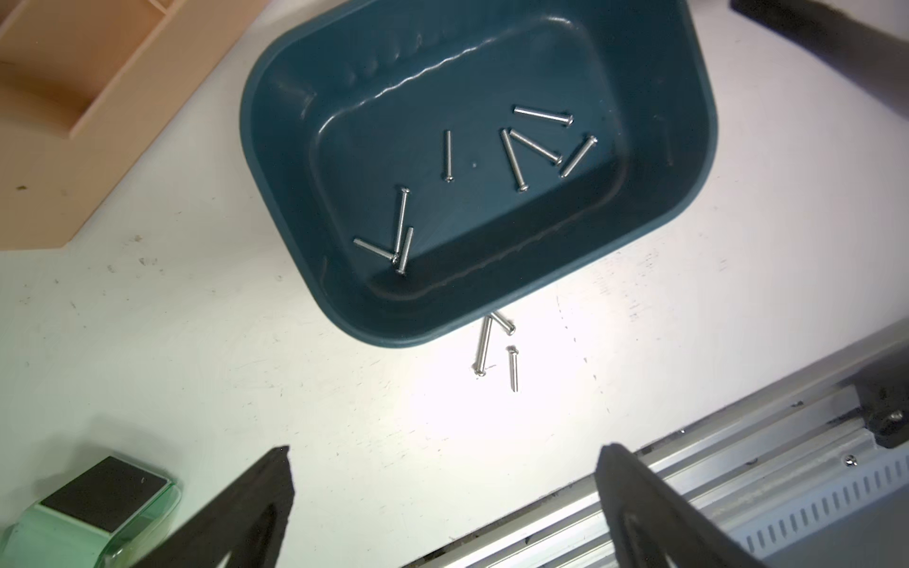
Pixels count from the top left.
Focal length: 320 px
The displacement from the fingertips to the small green pencil sharpener at x=102, y=521 in the end-effector frame is 0.213 meters to the left, 0.124 meters down and 0.049 meters forward.
Getting the TCP in line with the screw at x=592, y=138 takes 0.105 meters to the right and 0.069 meters up.
The along-axis distance from the fingertips to the screw at x=592, y=138 works out to 0.190 meters.
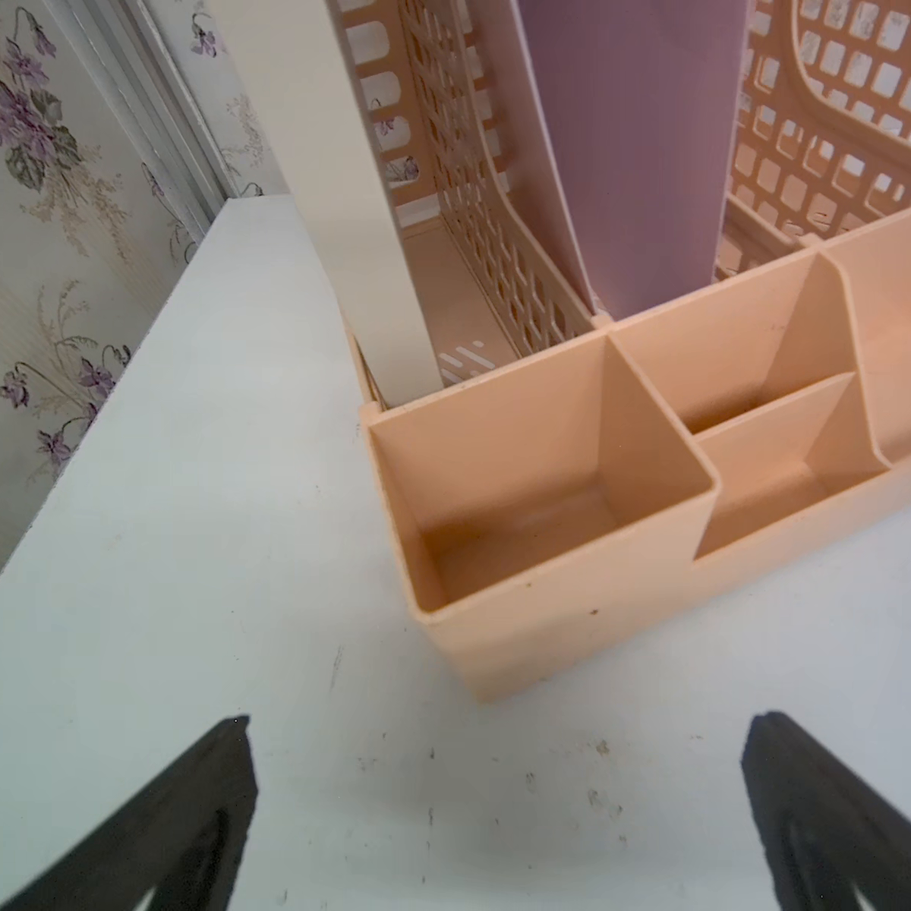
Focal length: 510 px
The along-axis distance from the fingertips to the peach slotted file organizer at x=627, y=472 works out to 0.098 meters.
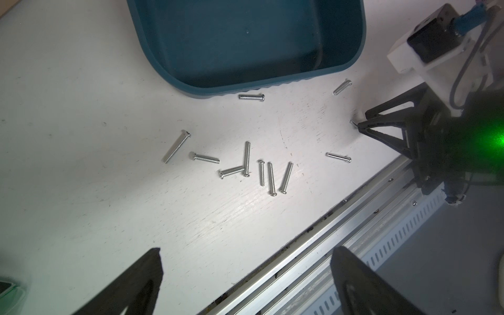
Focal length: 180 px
The along-axis distance from the fingertips to the short screw at x=270, y=165 works out to 0.151 meters.
